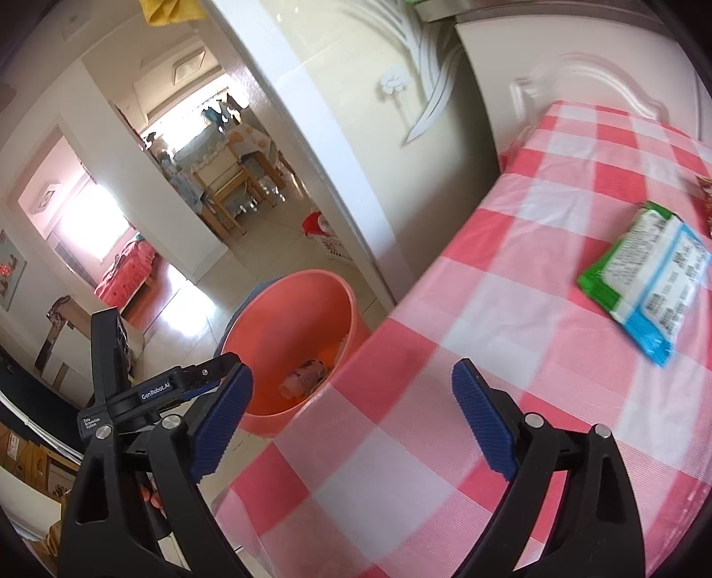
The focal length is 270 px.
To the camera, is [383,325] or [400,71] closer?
[383,325]

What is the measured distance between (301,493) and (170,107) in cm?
540.3

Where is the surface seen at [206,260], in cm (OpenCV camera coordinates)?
(-122.2, -24.7, 205.3)

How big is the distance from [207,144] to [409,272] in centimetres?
187.1

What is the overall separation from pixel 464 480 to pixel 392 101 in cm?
47.5

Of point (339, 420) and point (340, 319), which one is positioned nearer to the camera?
point (339, 420)

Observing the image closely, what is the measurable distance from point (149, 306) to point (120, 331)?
305.8 cm

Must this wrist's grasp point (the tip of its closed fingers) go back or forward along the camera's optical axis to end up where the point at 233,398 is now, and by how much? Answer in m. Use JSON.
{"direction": "back", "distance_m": 0.038}

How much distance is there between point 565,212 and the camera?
14.6 centimetres

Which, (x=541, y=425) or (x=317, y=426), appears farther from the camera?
(x=317, y=426)

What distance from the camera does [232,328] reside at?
371mm

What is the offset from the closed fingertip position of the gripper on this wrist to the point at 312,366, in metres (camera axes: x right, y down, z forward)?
(-0.069, 0.094, 0.323)

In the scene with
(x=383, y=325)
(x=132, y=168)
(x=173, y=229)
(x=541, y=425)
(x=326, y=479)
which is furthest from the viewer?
(x=173, y=229)

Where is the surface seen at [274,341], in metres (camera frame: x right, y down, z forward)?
(-0.126, 0.083, 0.424)

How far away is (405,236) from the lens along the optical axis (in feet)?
1.59

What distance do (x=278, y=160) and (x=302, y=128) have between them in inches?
97.10

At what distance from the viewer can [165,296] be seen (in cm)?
229.6

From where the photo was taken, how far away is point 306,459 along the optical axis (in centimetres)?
13.7

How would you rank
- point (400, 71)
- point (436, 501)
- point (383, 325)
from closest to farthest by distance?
point (436, 501), point (383, 325), point (400, 71)

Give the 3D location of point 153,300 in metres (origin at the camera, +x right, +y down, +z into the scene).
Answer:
(-2.227, 0.114, 2.471)

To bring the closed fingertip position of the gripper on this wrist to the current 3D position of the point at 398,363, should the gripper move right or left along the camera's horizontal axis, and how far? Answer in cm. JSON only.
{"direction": "right", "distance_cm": 2.5}

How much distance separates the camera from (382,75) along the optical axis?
330 millimetres

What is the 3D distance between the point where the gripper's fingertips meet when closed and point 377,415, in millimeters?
34

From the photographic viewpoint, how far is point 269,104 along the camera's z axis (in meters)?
0.26

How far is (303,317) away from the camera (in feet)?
1.42

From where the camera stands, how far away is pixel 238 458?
78.4cm

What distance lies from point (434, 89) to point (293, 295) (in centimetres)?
44.3
